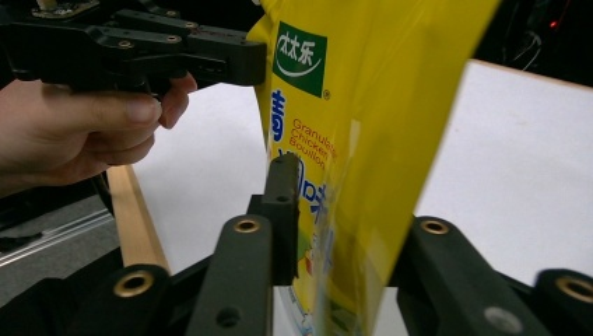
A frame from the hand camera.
- proximity winner the surface at x=425, y=287 vs the surface at x=144, y=182: The surface at x=425, y=287
- proximity winner the surface at x=520, y=217 vs the surface at x=571, y=69: The surface at x=520, y=217
- measured depth of the surface at x=269, y=238: 6.8 cm
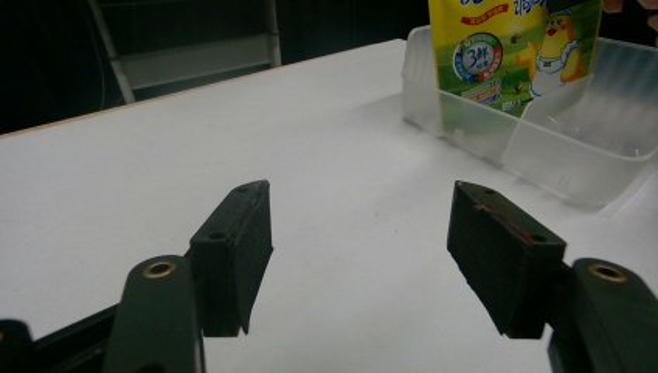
- proximity winner the surface at x=287, y=210 vs the surface at x=166, y=114: The surface at x=287, y=210
- proximity winner the surface at x=266, y=38 vs the surface at x=187, y=159: The surface at x=187, y=159
- measured depth of the surface at x=242, y=47: 169.5 cm
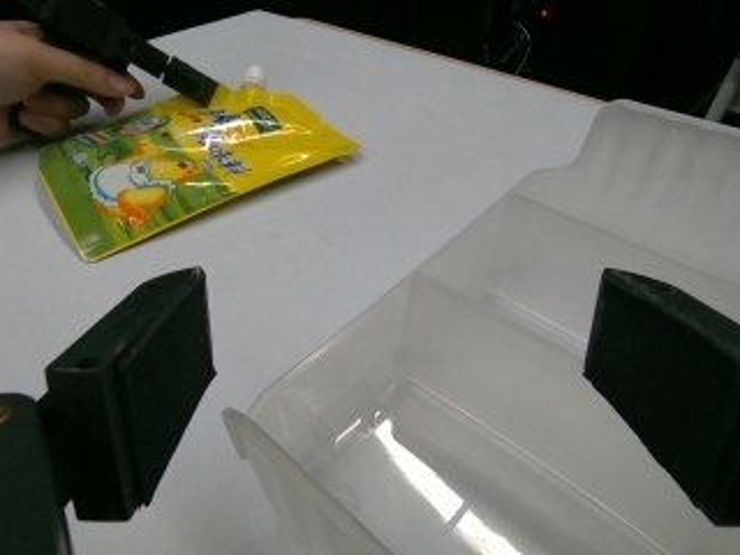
- proximity winner the surface at x=692, y=315 vs the surface at x=634, y=470: The surface at x=692, y=315
- proximity winner the surface at x=172, y=264 vs the surface at x=579, y=294: The surface at x=579, y=294
- measured depth of the surface at x=583, y=202: 26.4 cm
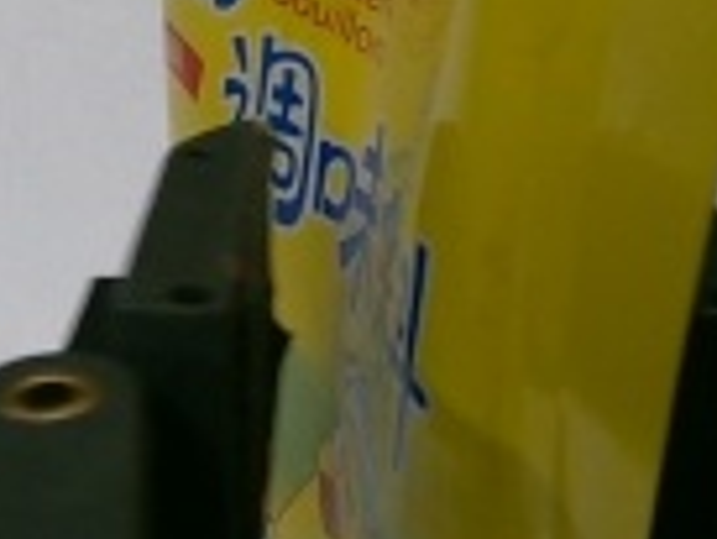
- proximity winner the surface at x=128, y=96 vs the surface at x=510, y=327: The surface at x=510, y=327
- measured depth of the surface at x=60, y=400: 7.4 cm
